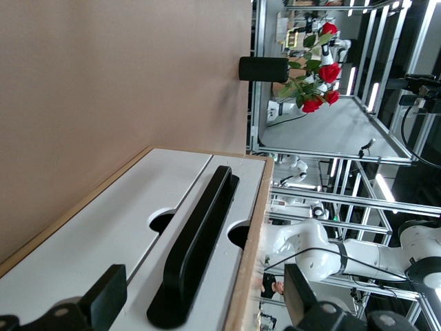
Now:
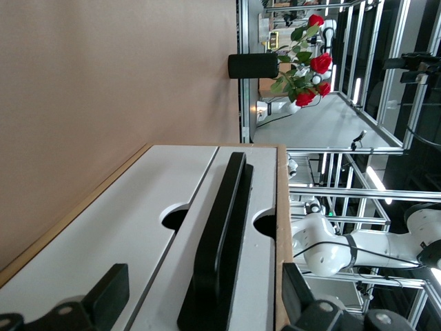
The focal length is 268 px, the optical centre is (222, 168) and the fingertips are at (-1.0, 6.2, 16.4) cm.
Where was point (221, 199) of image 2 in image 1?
[199, 210]
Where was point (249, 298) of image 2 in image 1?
[209, 298]
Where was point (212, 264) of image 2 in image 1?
[178, 268]
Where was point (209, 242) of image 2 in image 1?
[180, 248]
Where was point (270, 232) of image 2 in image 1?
[241, 242]
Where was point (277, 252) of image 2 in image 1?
[241, 261]
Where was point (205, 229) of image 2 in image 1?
[179, 236]
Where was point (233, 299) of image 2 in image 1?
[195, 298]
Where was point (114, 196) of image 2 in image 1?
[112, 196]
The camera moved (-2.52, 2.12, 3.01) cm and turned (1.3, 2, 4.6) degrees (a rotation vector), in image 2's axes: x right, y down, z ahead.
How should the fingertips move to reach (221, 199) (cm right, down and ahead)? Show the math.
Same point in image 1: (199, 210)
Lens distortion: small
Corrected for the turn = (199, 210) rotated by (-1.3, -2, -4.6) degrees = (193, 219)
Parallax in x = 193 - 221 = -28 px
Pixels from centre = 193 - 222 = -29 px
Depth = (focal length * move right - pixels from centre * move ahead) / parallax = (268 * (-2.52) - (-29) * 3.01) / (-28) = (-675.36 - (-87.29)) / (-28) = -588.07 / (-28) = 21.0 cm
Right of the camera = (x - centre x) * depth / focal length = (221 - 222) * 21.0 / 268 = -0.1 cm
Down from the camera = (y - centre y) * depth / focal length = (199 - 168) * 21.0 / 268 = 2.4 cm
From the fingertips = (right, down, depth) - fingertips = (-0.1, 2.4, 21.0) - (-1.0, 6.2, 16.4) = (0.9, -3.8, 4.6) cm
Would the fingertips close on that exact spot? no
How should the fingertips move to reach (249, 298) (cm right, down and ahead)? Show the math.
Same point in image 1: (209, 298)
Lens distortion: small
Corrected for the turn = (209, 298) rotated by (-1.3, -2, -4.6) degrees = (210, 307)
Parallax in x = 210 - 249 = -39 px
Pixels from centre = 210 - 222 = -12 px
Depth = (focal length * move right - pixels from centre * move ahead) / parallax = (268 * (-2.52) - (-12) * 3.01) / (-39) = (-675.36 - (-36.12)) / (-39) = -639.24 / (-39) = 16.4 cm
Right of the camera = (x - centre x) * depth / focal length = (249 - 222) * 16.4 / 268 = 1.7 cm
Down from the camera = (y - centre y) * depth / focal length = (298 - 168) * 16.4 / 268 = 8.0 cm
From the fingertips = (right, down, depth) - fingertips = (1.7, 8.0, 16.4) - (-1.0, 6.2, 16.4) = (2.7, 1.8, 0.0) cm
Would the fingertips close on that exact spot? no
